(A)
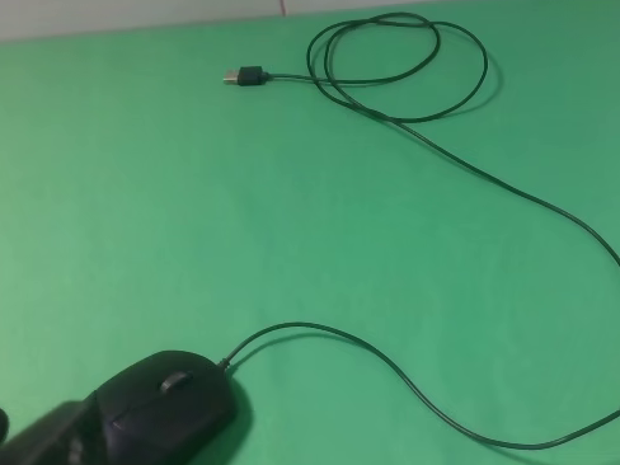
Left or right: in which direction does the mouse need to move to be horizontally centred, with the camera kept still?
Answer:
Right.
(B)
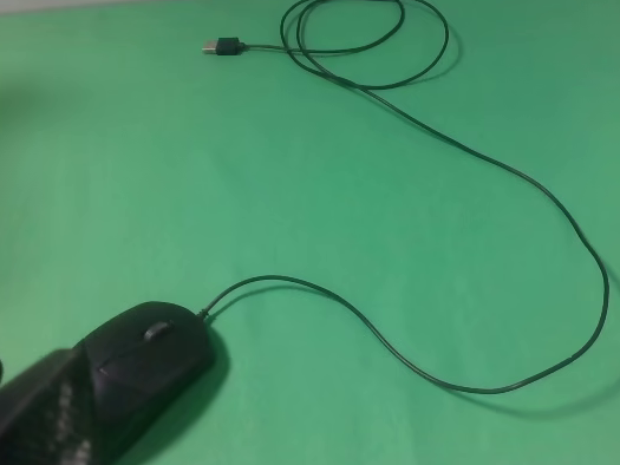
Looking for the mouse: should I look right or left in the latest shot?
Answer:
Left.
